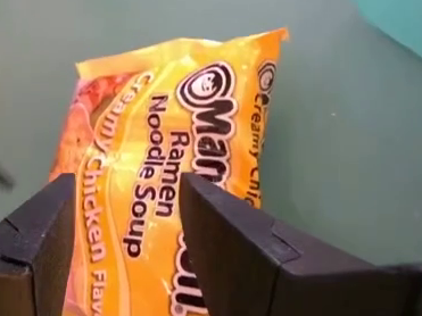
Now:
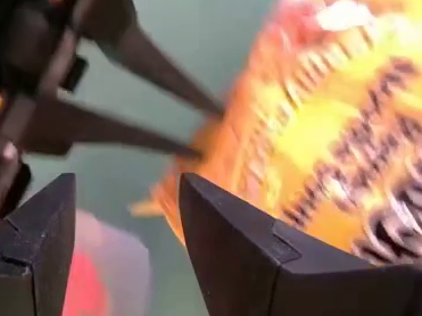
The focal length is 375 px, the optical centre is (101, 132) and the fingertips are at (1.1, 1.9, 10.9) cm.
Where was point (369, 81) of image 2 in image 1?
[142, 113]
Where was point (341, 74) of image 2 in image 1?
[125, 114]
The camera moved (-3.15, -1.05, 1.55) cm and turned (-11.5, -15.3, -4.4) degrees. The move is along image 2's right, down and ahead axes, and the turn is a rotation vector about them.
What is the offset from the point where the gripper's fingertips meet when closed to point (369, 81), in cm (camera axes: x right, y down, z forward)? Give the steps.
Same point in image 1: (142, 113)
Lens distortion: small
Without the rotation = (142, 113) rotated by (11.5, 15.3, 4.4) degrees = (257, 39)
Shift in x = 257 - 369 = -112 px
Pixels from centre = 257 - 101 = 156 px
Depth = (focal length * move right - pixels from centre * move ahead) / shift = (375 * (-3.15) - 156 * 1.55) / (-112) = (-1181.25 - 241.8) / (-112) = -1423.05 / (-112) = 12.7 cm
Right of the camera = (x - centre x) * depth / focal length = (369 - 101) * 12.7 / 375 = 9.1 cm
Down from the camera = (y - centre y) * depth / focal length = (81 - 132) * 12.7 / 375 = -1.7 cm
From the fingertips = (right, down, depth) - fingertips = (9.1, -1.7, 12.7) - (1.1, 1.9, 10.9) = (8.0, -3.6, 1.8) cm
Would closing now pinch that exact spot? no
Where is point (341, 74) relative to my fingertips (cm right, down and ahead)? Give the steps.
Same point in image 1: (125, 114)
Lens distortion: small
Without the rotation = (125, 114) rotated by (11.5, 15.3, 4.4) degrees = (237, 39)
Shift in x = 237 - 341 = -104 px
Pixels from centre = 237 - 101 = 136 px
Depth = (focal length * move right - pixels from centre * move ahead) / shift = (375 * (-3.15) - 136 * 1.55) / (-104) = (-1181.25 - 210.8) / (-104) = -1392.05 / (-104) = 13.4 cm
Right of the camera = (x - centre x) * depth / focal length = (341 - 101) * 13.4 / 375 = 8.6 cm
Down from the camera = (y - centre y) * depth / focal length = (74 - 132) * 13.4 / 375 = -2.1 cm
From the fingertips = (right, down, depth) - fingertips = (8.6, -2.1, 13.4) - (1.1, 1.9, 10.9) = (7.5, -4.0, 2.5) cm
Would closing now pinch that exact spot? no
